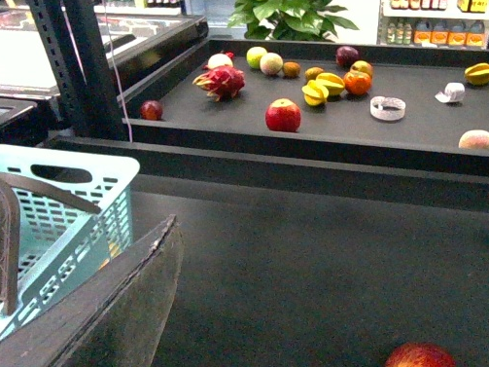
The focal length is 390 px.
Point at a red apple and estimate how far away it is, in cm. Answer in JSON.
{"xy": [284, 113], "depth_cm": 99.0}
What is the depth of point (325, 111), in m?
1.12
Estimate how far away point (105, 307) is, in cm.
6.8
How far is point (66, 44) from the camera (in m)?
0.82
